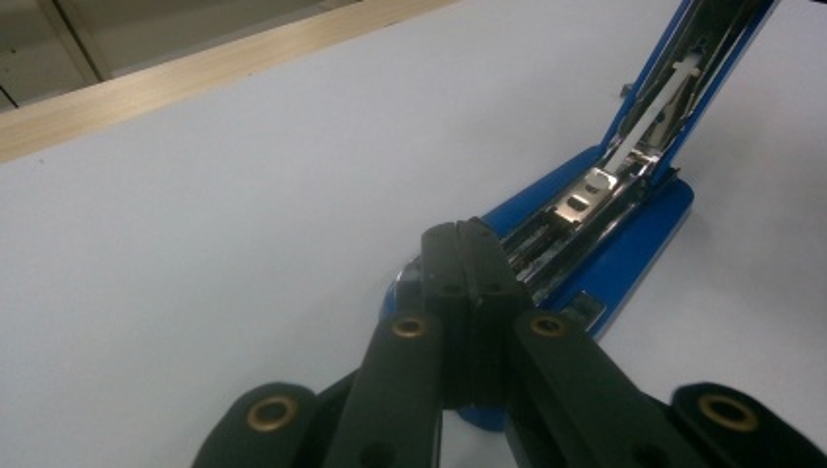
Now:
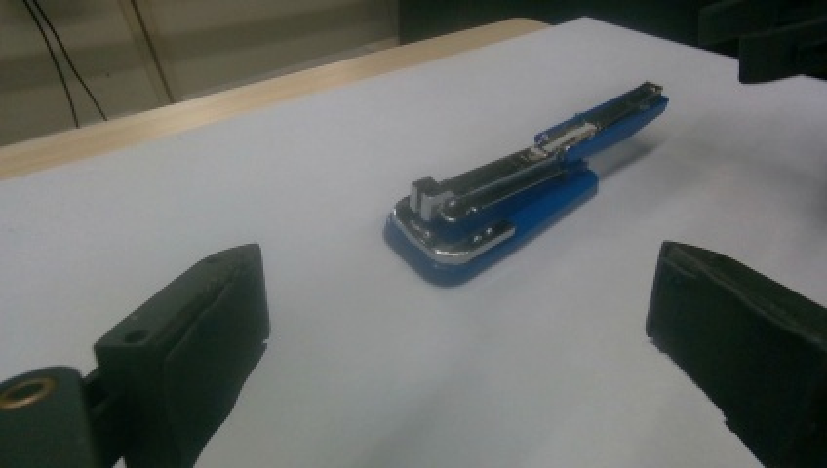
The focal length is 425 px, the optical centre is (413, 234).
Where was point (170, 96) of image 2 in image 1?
[97, 73]
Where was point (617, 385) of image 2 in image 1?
out of view
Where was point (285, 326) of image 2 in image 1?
out of view
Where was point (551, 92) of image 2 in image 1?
[580, 55]
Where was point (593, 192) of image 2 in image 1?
[689, 213]
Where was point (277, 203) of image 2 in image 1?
[203, 275]
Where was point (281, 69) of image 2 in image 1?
[227, 34]
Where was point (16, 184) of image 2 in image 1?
out of view
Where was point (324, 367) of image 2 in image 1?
out of view
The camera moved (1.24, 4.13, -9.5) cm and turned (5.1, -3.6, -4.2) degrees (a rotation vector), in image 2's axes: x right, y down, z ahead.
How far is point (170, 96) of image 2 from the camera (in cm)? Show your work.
Same point in image 1: (97, 73)
Lens distortion: small
With the camera's turn undone = (97, 73) rotated by (-5.1, 3.6, 4.2) degrees = (155, 101)
Parallax in x = 155 − 170 = -15 px
Pixels from centre = 155 − 413 = -258 px
Depth = (focal length × move right − pixels from centre × move ahead) / parallax = (425 × 1.24 − (-258) × (-9.5)) / (-15) = (527 − 2451) / (-15) = -1924 / (-15) = 128.3 cm
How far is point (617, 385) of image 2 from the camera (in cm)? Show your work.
Same point in image 1: out of view, so can't triangulate
Depth ≈ 17.0 cm
